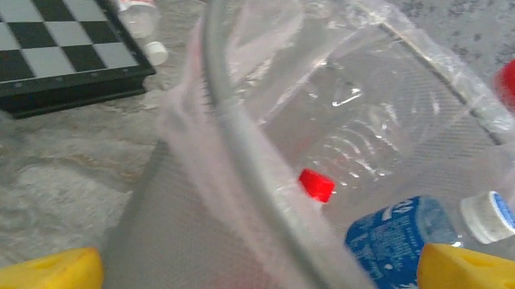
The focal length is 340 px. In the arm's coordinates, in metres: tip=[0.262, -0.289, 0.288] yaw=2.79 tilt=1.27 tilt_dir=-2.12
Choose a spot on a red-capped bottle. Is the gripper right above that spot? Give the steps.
Red-capped bottle: at (317, 185)
Spot straight below the gripper: below the picture
Offset right in the picture ~ 0.110 m
Offset up in the picture ~ 0.121 m
Picture right, in the arm's axes = (cos(yaw), sin(yaw)) = (cos(2.79), sin(2.79)) = (-0.939, 0.344)
Picture up, in the arm's axes = (-sin(yaw), cos(yaw)) = (-0.344, -0.939)
Move = offset right * picture right + offset up * picture up = 0.110 * (-0.939, 0.344) + 0.121 * (-0.344, -0.939) = (-0.145, -0.076) m
Goal = tip + move = (0.262, -0.289) + (-0.145, -0.076) = (0.117, -0.365) m
Distance to move = sqrt((-0.145)**2 + (-0.076)**2) = 0.164 m
Lined up (within 0.02 m)? 0.164 >= 0.02, so no
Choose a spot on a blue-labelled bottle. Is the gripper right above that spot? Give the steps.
Blue-labelled bottle: at (402, 245)
Spot straight below the gripper: below the picture
Offset right in the picture ~ 0.161 m
Offset up in the picture ~ 0.074 m
Picture right, in the arm's axes = (cos(yaw), sin(yaw)) = (cos(2.79), sin(2.79)) = (-0.939, 0.344)
Picture up, in the arm's axes = (-sin(yaw), cos(yaw)) = (-0.344, -0.939)
Move = offset right * picture right + offset up * picture up = 0.161 * (-0.939, 0.344) + 0.074 * (-0.344, -0.939) = (-0.177, -0.014) m
Goal = tip + move = (0.262, -0.289) + (-0.177, -0.014) = (0.085, -0.303) m
Distance to move = sqrt((-0.177)**2 + (-0.014)**2) = 0.178 m
Lined up (within 0.02 m)? 0.178 >= 0.02, so no
